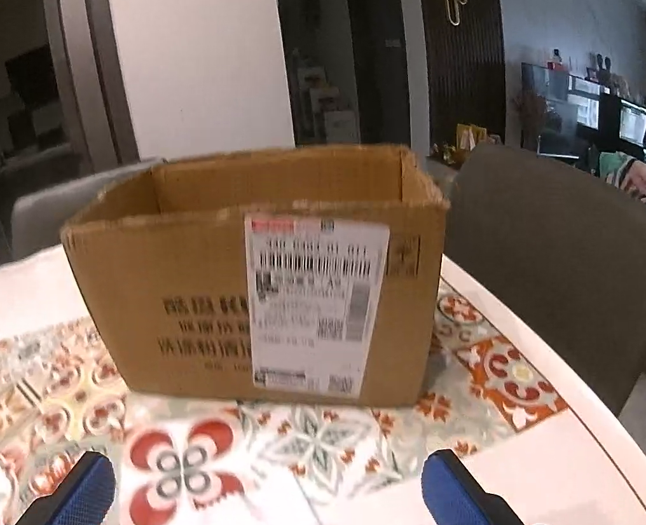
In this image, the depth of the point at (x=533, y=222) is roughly 16.7 in.
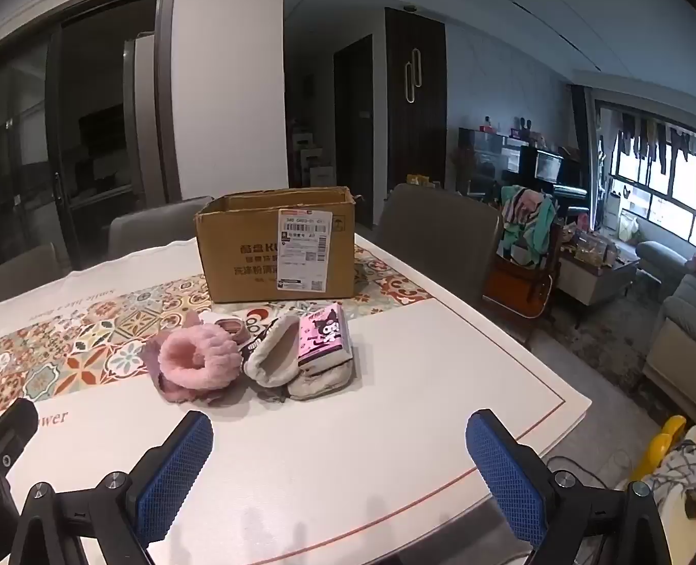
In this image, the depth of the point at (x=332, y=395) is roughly 12.2 in.
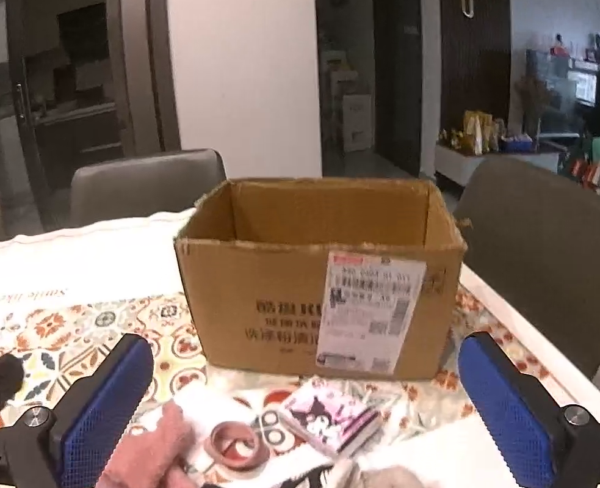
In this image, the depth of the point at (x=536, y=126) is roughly 92.6 in.
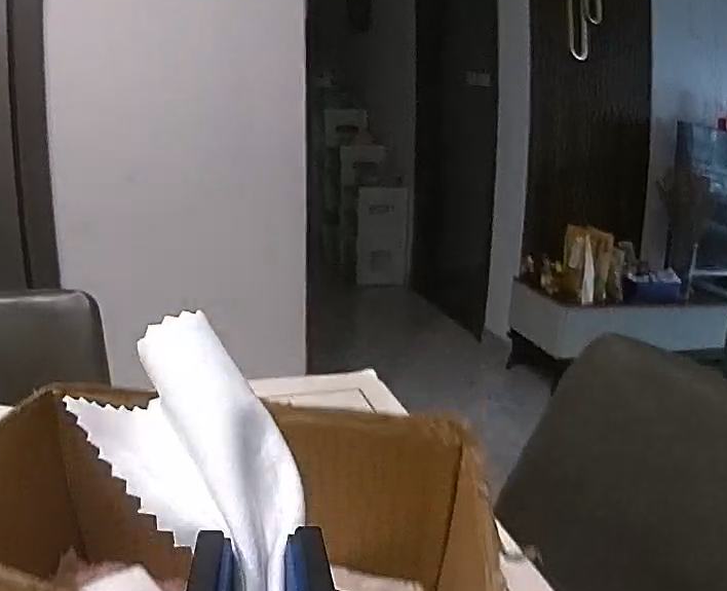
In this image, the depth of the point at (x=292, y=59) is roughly 54.5 in.
